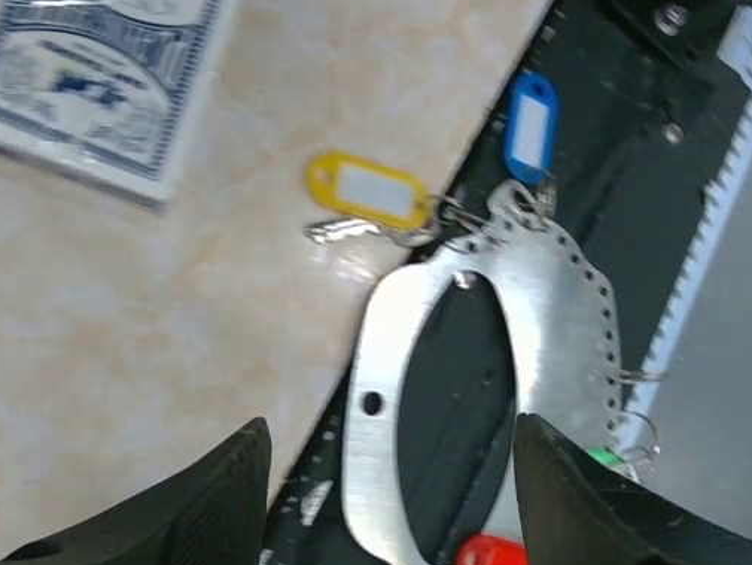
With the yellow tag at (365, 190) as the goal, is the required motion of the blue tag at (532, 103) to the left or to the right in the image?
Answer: Left
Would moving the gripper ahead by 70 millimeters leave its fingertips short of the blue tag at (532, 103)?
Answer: Yes
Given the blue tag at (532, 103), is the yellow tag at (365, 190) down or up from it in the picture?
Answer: Down
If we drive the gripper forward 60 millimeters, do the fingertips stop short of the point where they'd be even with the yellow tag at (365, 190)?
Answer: Yes
